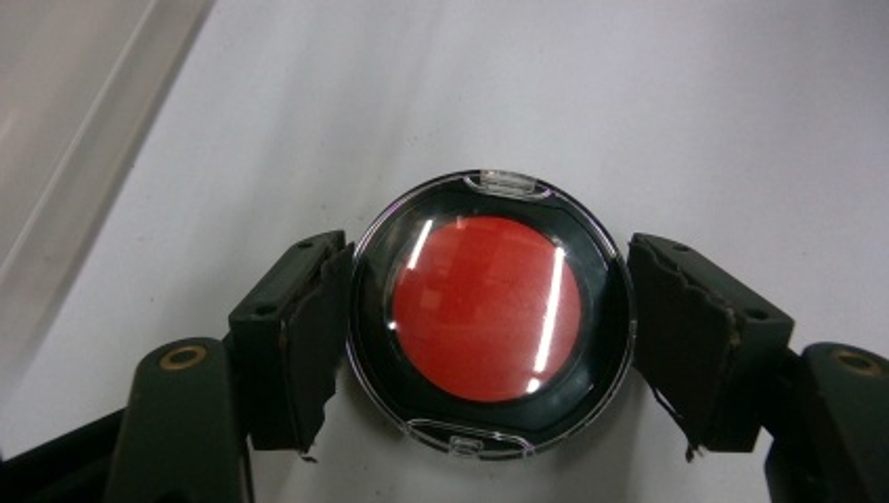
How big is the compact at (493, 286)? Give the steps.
Actual span ≈ 5.3 cm
Endpoints: (485, 458), (499, 173)
Span in the image = √((499 − 485)² + (458 − 173)²) = 285 px
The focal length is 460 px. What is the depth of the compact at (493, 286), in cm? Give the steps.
Depth = focal length × actual span / span in the image = 460 × 5.3 / 285 = 8.6 cm
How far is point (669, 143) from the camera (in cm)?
11.6
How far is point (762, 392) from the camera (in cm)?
6.3
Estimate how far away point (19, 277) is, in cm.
10.7
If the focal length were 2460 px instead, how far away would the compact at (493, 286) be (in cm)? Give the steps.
Depth = focal length × actual span / span in the image = 2460 × 5.3 / 285 = 45.7 cm
